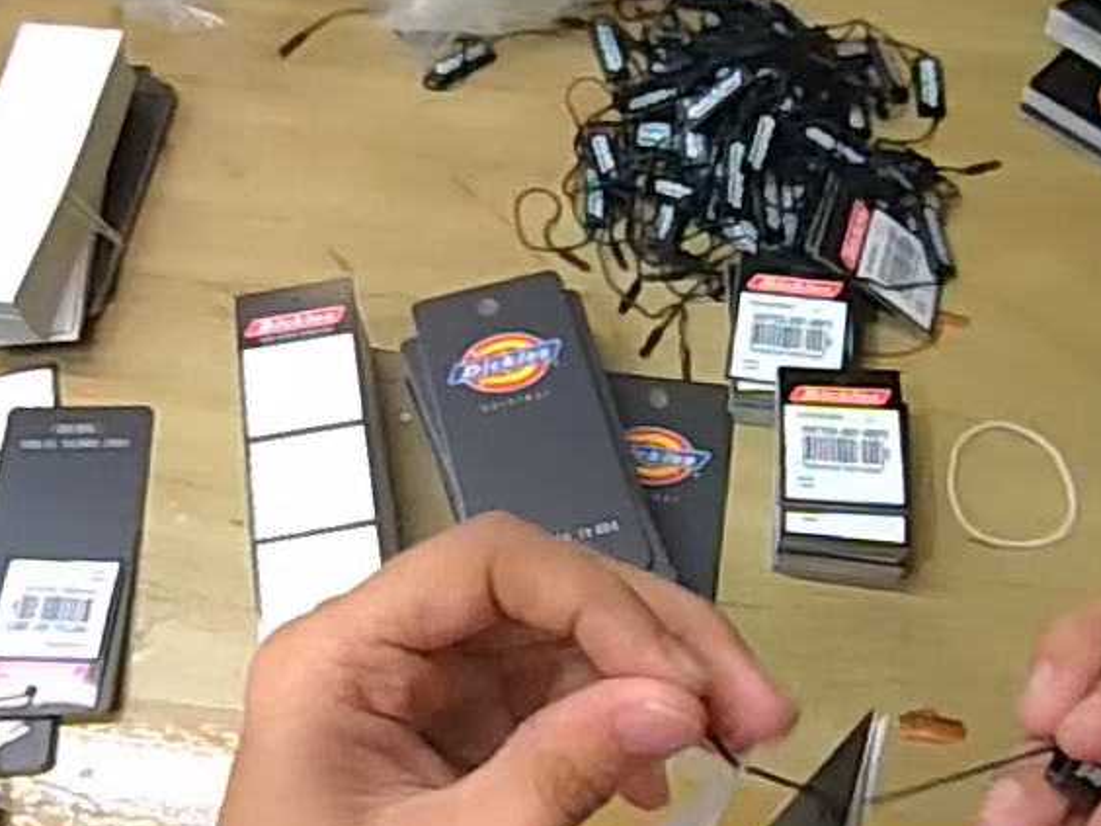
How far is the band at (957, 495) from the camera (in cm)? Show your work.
Endpoints: (943, 490), (1078, 490)
True size ~ 4.3 cm
Size in the image = 1078 - 943 = 135 px
Focal length ~ 1200 px
Depth = focal length * true size / size in the image = 1200 * 4.3 / 135 = 38.2 cm
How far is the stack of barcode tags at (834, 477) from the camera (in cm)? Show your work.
Endpoints: (846, 371), (842, 584)
True size ~ 6.6 cm
Size in the image = sqrt((846 - 842)**2 + (584 - 371)**2) = 213 px
Depth = focal length * true size / size in the image = 1200 * 6.6 / 213 = 37.2 cm
